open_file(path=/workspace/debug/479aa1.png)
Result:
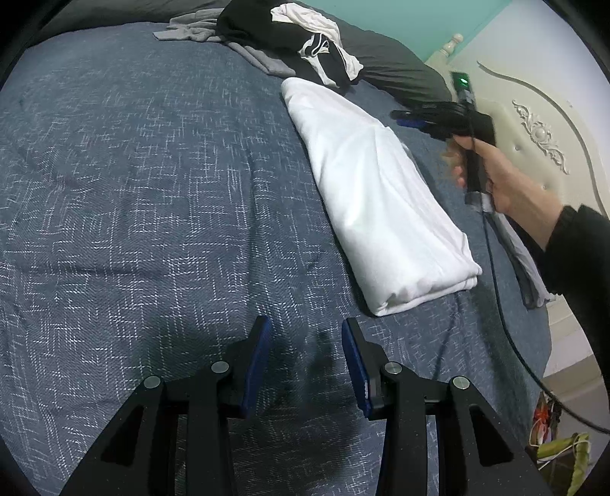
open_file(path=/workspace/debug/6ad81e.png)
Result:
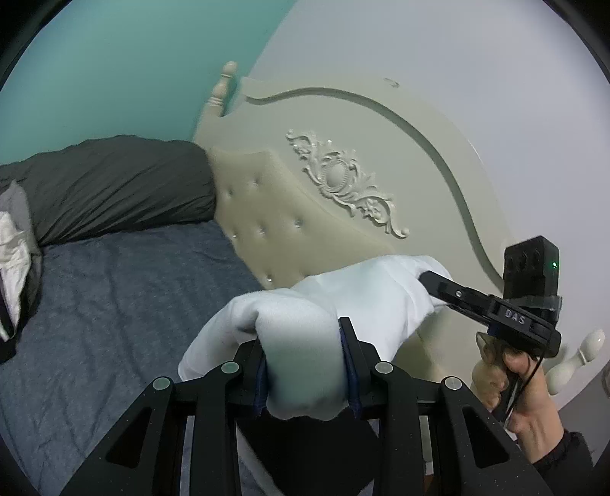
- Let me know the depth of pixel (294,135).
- Roughly 523 mm.
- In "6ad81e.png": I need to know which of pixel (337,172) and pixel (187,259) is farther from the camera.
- Pixel (187,259) is the farther one.
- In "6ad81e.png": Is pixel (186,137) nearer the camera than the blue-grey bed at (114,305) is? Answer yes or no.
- No.
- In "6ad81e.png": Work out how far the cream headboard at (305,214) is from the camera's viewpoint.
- Roughly 528 mm.
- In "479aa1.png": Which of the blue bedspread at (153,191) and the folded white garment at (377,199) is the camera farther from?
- Farther: the folded white garment
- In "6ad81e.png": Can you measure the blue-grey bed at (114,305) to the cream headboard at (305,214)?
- Roughly 525 mm in a straight line.
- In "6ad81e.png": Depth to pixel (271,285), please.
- Estimated at 632 mm.
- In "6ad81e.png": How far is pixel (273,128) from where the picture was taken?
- 557 mm, roughly.
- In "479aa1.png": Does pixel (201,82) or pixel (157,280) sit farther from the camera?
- Looks like pixel (201,82).
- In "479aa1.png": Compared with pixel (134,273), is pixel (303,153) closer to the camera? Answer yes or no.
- No.
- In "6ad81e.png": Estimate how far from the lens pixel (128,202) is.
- It's about 515 mm away.
